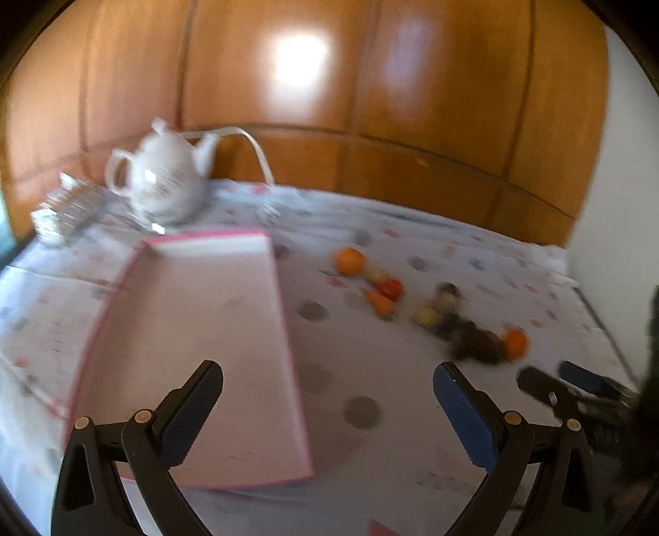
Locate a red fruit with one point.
(390,289)
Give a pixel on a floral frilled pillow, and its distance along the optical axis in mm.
I can't spot any floral frilled pillow.
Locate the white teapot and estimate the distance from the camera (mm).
(163,177), 320mm
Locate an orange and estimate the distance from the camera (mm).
(350,260), 314mm
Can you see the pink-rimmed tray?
Yes
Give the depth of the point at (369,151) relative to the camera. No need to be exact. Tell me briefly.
Around 464mm.
